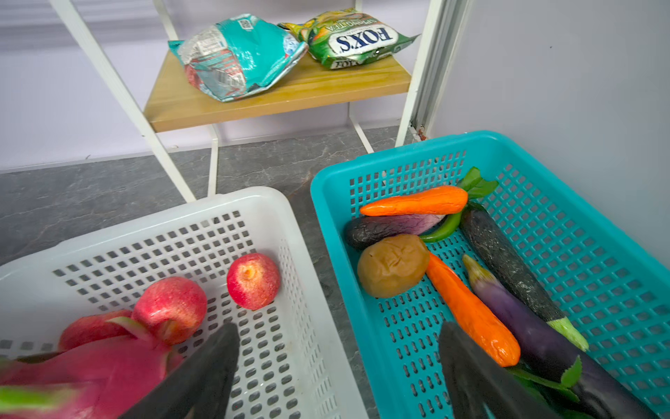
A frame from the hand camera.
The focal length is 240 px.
Q1. Of the teal packet near [239, 58] and the potato, which do my fingertips lie closer to?
A1. potato

Q2. I need the offset from my fingertips to the teal basket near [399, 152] along my own left/right, up/down and forward/back axes. (Unit: mm) Use signs: + is right and down and forward.
A2. [76, -11, 215]

Q3. in gripper frame, up/down to the green packet near [355, 39] in mm? Count down as positive.
A3. -123

Q4. How far across, left or right, is the green packet near [355, 39] from the jaws in mm? Use signs: + is right.
A4. 24

Q5. Compute the distance along the gripper's forward axis from the finger tips to the green packet near [355, 39]. (Unit: mm)
A5. 265

